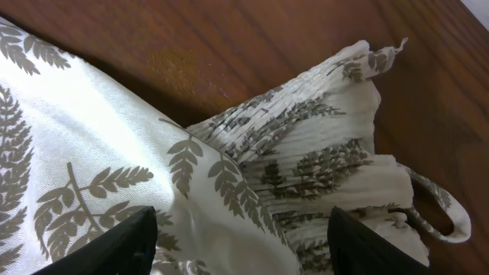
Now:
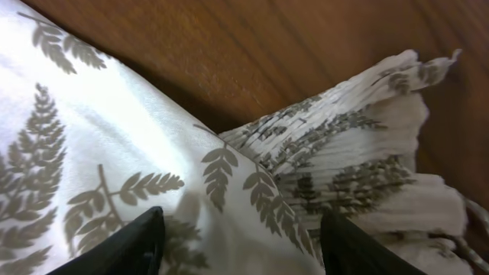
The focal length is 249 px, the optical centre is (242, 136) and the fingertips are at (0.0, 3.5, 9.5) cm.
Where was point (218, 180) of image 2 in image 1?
[183, 169]
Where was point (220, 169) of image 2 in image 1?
[185, 160]
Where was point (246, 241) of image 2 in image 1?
[210, 223]
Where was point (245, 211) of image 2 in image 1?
[209, 196]
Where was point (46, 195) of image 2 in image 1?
[15, 195]
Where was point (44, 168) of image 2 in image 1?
[11, 169]
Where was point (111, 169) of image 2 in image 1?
[81, 167]
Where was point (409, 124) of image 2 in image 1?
[366, 110]
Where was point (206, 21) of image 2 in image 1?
[170, 17]
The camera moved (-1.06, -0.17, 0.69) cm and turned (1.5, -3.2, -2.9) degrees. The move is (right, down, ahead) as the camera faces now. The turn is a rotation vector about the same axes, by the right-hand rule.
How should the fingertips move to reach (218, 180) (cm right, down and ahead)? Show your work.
Same point in image 1: (183, 169)
Lens distortion: small
With the camera's turn undone = (183, 169) rotated by (-1.5, 3.2, 2.9) degrees = (196, 173)
Shift in x = 196 − 218 = -22 px
Pixels from centre = 196 − 242 = -46 px
Depth = (focal length × move right − pixels from centre × move ahead) / shift = (249 × (-1.06) − (-46) × 0.69) / (-22) = (-263.94 − (-31.74)) / (-22) = -232.2 / (-22) = 10.6 cm
Right of the camera = (x − centre x) × depth / focal length = (218 − 242) × 10.6 / 249 = -1.0 cm
Down from the camera = (y − centre y) × depth / focal length = (180 − 136) × 10.6 / 249 = 1.9 cm
Offset = (right, down, depth) − fingertips = (-1.0, 1.9, 10.6) − (0.0, 3.5, 9.5) = (-1.0, -1.6, 1.1) cm
Would the fingertips close on that exact spot? no
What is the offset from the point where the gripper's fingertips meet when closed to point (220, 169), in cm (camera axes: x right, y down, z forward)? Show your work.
Same point in image 1: (185, 160)
Lens distortion: small
With the camera's turn undone = (185, 160) rotated by (-1.5, 3.2, 2.9) degrees = (198, 164)
Shift in x = 198 − 220 = -22 px
Pixels from centre = 198 − 242 = -44 px
Depth = (focal length × move right − pixels from centre × move ahead) / shift = (249 × (-1.06) − (-44) × 0.69) / (-22) = (-263.94 − (-30.36)) / (-22) = -233.58 / (-22) = 10.6 cm
Right of the camera = (x − centre x) × depth / focal length = (220 − 242) × 10.6 / 249 = -0.9 cm
Down from the camera = (y − centre y) × depth / focal length = (169 − 136) × 10.6 / 249 = 1.4 cm
Offset = (right, down, depth) − fingertips = (-0.9, 1.4, 10.6) − (0.0, 3.5, 9.5) = (-0.9, -2.1, 1.1) cm
Would the fingertips close on that exact spot? no
